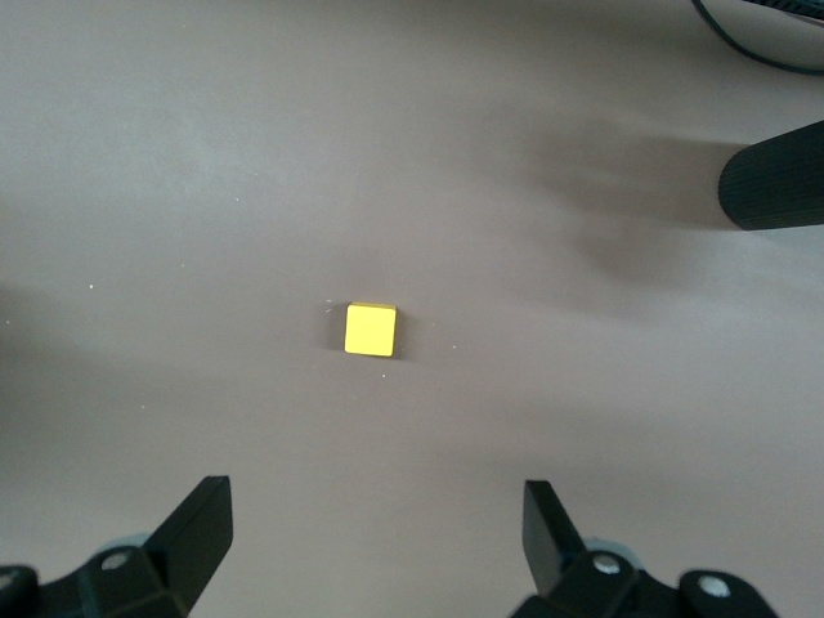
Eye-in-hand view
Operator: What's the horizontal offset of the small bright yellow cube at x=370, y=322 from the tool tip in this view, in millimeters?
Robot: 32 millimeters left.
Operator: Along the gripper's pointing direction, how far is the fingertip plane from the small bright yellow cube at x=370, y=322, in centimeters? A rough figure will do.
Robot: 36 centimeters.
